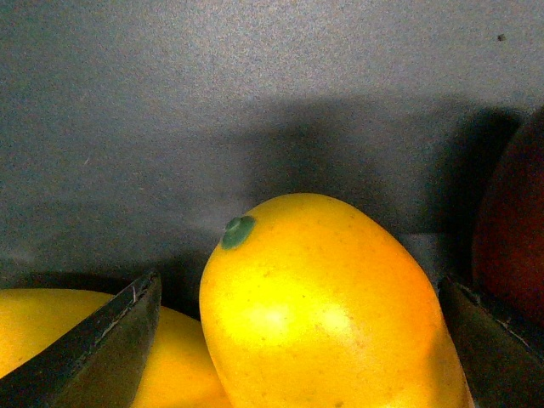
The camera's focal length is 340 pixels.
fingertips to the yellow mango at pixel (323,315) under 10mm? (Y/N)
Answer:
N
